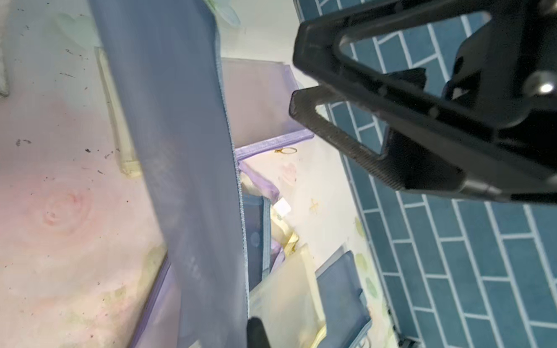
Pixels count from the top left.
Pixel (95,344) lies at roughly 208 mm from the camera.
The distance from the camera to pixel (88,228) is 215 mm.
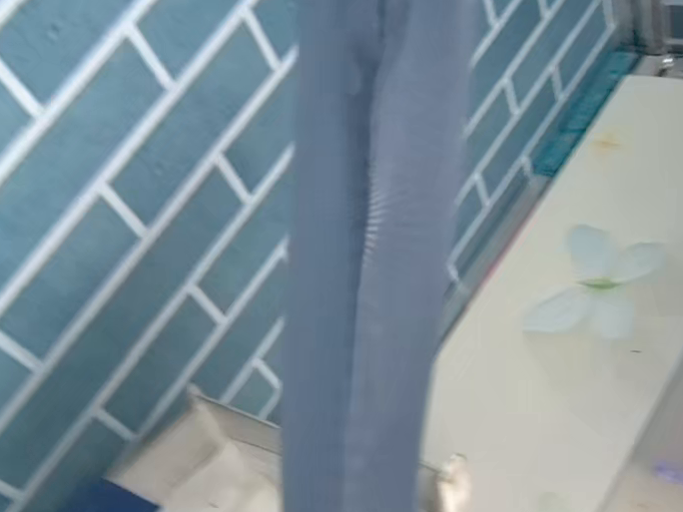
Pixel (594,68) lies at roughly 699 mm from the camera.
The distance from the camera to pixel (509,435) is 489 mm.
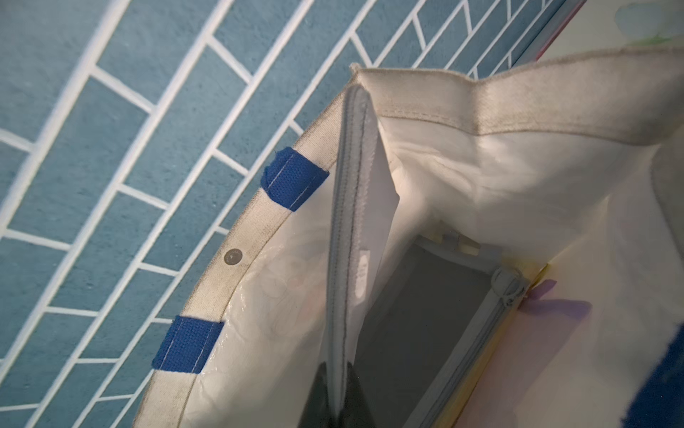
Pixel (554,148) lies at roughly 104 mm from the camera.
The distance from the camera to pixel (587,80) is 83 mm.
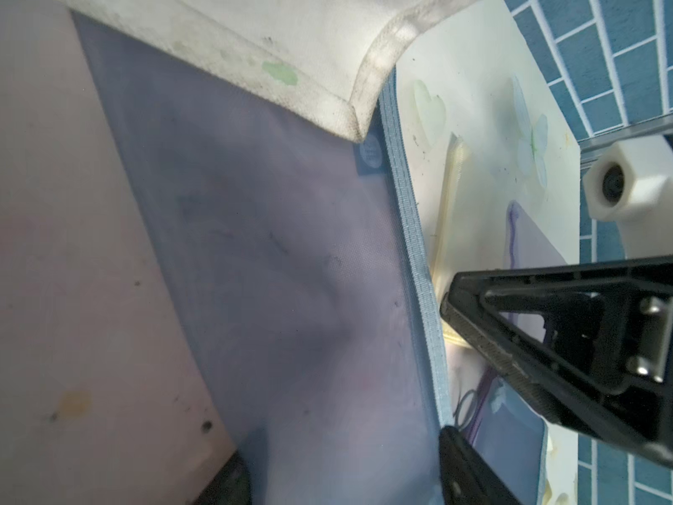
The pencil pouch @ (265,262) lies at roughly 97 mm from the camera.
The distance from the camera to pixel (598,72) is 345 mm.
